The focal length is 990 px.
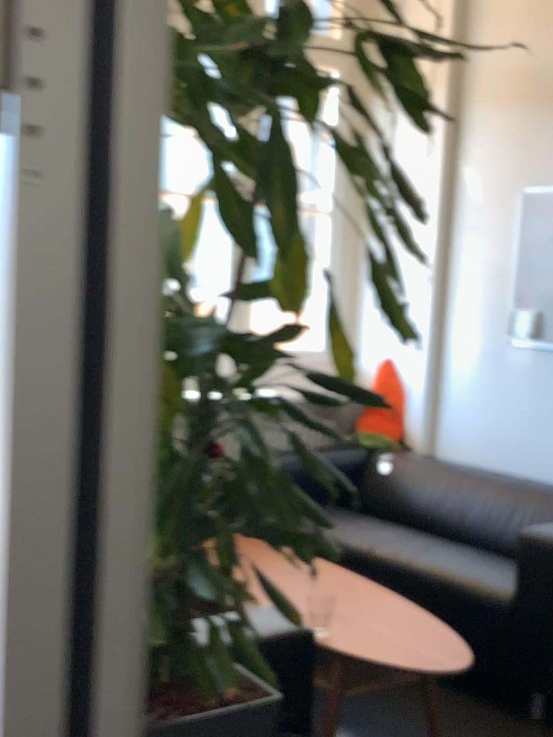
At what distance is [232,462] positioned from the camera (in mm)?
1451

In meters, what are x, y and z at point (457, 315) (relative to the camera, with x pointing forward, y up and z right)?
(4.79, 0.25, 0.88)

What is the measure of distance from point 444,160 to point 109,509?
4.32 meters

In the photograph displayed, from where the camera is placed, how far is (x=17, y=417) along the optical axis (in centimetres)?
61

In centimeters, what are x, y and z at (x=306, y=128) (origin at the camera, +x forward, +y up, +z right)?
(163, 39, 5)

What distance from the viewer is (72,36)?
601 mm

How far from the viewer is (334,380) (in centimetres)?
157

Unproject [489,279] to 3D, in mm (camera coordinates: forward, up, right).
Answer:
(4587, 415, 994)

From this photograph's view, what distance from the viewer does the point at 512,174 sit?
446 centimetres

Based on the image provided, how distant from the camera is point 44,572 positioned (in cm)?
62

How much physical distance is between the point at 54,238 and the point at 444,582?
10.3ft

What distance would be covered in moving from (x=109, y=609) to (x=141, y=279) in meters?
0.21

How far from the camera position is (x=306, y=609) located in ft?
9.48

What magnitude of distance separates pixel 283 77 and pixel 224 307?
0.46 metres

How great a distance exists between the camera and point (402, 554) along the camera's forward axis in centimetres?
369

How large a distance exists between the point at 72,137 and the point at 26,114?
3 cm

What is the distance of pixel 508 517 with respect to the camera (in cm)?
369
